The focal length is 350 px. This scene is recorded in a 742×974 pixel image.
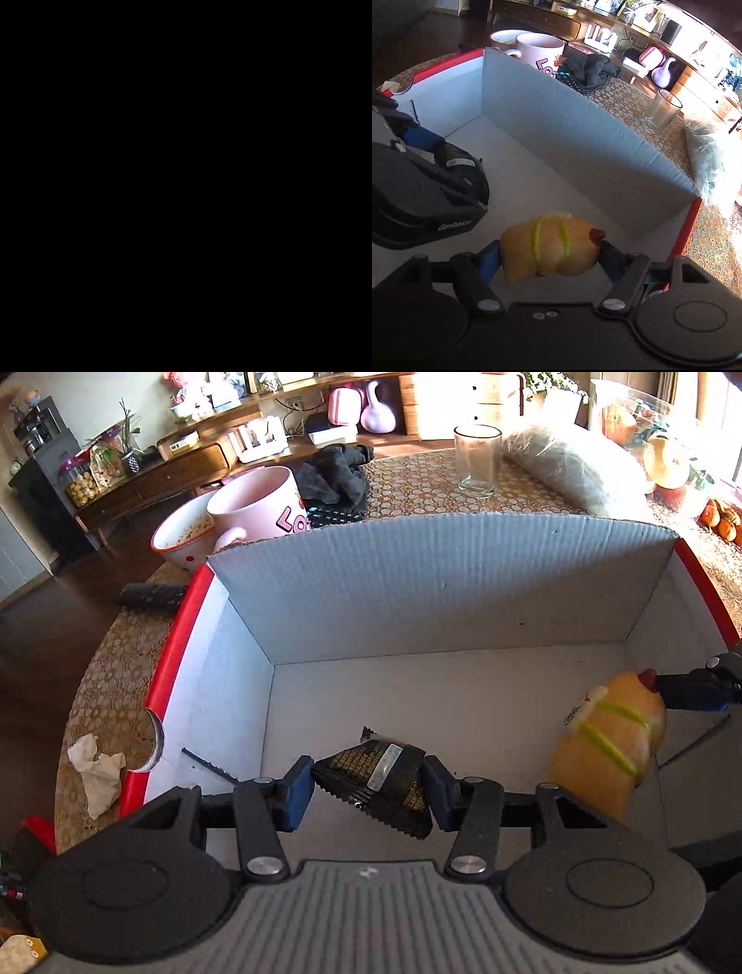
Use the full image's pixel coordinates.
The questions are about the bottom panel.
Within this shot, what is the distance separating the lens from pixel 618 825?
6.1 centimetres

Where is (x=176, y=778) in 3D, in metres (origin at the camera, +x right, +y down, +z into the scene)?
(-0.087, 0.045, 0.136)

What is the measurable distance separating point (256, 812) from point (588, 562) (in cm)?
19.7

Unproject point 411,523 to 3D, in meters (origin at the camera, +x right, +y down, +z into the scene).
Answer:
(0.021, -0.076, 0.155)

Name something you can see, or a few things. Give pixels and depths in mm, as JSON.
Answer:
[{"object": "cardboard box", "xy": [440, 580], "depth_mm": 184}, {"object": "black snack packet", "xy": [379, 780], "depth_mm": 133}]

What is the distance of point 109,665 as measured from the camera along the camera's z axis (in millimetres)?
310

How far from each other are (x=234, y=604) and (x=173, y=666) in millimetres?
73

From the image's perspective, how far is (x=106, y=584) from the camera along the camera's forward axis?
1.408 m

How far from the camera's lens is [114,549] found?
1.595 meters

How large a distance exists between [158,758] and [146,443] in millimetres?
2219

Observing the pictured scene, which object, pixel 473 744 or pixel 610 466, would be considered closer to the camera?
pixel 473 744

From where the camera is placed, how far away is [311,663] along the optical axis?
253mm

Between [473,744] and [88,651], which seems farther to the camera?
[88,651]

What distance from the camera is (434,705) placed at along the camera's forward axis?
22.0 cm

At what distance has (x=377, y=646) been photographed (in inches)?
9.20

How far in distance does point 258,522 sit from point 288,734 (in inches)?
6.57

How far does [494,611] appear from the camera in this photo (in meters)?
0.200

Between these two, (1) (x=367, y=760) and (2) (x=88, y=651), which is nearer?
(1) (x=367, y=760)
